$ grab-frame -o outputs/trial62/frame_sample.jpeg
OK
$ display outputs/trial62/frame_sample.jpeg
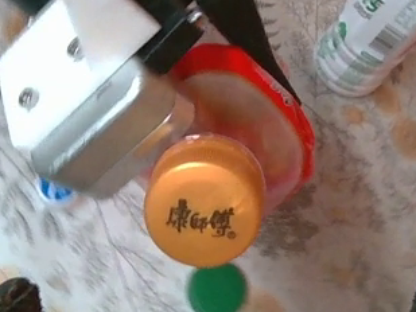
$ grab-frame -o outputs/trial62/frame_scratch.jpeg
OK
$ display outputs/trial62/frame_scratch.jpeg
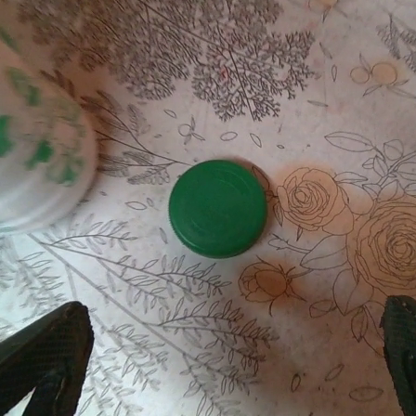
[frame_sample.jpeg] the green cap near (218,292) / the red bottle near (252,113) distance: 224 millimeters
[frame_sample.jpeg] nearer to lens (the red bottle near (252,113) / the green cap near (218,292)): the red bottle
